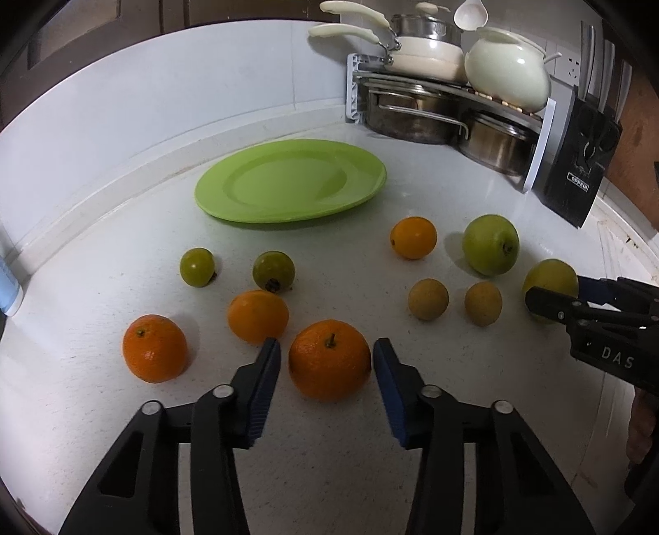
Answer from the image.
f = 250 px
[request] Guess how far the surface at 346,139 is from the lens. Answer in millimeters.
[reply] around 404 mm
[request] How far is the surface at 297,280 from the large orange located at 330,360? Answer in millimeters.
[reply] around 86 mm
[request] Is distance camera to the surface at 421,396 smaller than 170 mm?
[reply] yes
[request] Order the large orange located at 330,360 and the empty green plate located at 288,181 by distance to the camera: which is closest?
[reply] the large orange
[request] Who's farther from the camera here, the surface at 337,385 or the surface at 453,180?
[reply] the surface at 453,180
